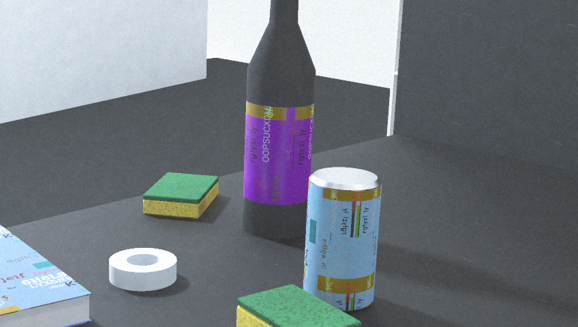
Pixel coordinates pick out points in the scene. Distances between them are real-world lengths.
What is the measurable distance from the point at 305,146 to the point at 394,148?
0.488 metres

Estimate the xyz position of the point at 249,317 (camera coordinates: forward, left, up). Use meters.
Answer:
(0.717, 0.032, -0.126)

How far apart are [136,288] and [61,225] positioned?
20.9 centimetres

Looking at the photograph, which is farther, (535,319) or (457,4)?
(457,4)

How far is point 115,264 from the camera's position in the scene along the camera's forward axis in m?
0.831

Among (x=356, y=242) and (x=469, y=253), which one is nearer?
(x=356, y=242)

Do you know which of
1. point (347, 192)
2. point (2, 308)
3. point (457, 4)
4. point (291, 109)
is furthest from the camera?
point (457, 4)

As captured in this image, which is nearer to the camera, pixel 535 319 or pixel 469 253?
pixel 535 319

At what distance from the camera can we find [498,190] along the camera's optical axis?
1.210 meters

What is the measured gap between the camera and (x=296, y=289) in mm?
752

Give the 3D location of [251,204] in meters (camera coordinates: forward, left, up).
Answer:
(0.979, 0.042, -0.046)

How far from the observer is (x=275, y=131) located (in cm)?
94.6

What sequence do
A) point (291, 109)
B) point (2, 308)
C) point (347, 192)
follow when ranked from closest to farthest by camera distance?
point (2, 308), point (347, 192), point (291, 109)

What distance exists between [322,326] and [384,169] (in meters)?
0.628

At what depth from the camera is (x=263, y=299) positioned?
73.0cm

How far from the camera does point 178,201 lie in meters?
1.029

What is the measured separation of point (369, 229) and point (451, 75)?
72.9cm

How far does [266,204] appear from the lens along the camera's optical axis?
3.177 ft

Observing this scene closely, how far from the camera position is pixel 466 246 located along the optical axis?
0.982 m

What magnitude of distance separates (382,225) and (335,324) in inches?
14.25

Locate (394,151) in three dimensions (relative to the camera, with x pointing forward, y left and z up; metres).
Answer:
(1.404, -0.169, 0.019)

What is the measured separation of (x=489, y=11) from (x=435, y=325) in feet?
2.438

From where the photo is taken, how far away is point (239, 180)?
1.199 m
